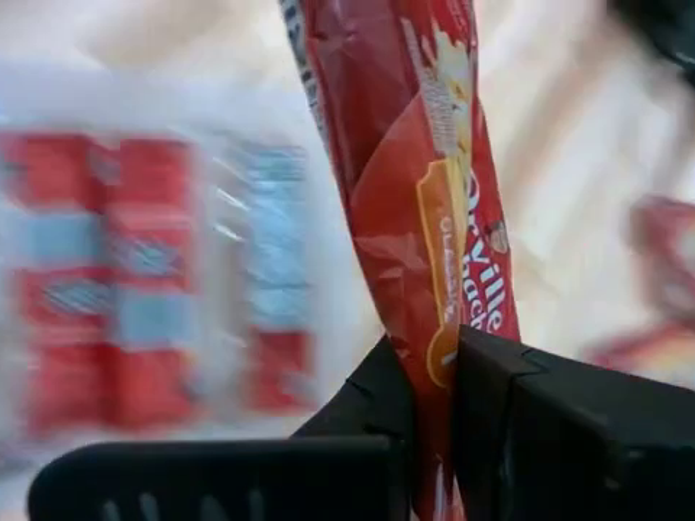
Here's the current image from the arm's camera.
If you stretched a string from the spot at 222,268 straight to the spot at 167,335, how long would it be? 5.0 cm
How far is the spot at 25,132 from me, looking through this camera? 27.3 cm
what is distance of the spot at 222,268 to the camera 29.6 cm
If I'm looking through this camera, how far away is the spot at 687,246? 43.9 cm
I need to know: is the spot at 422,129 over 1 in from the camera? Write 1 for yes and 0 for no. 1
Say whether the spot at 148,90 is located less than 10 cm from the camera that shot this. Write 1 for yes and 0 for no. 0
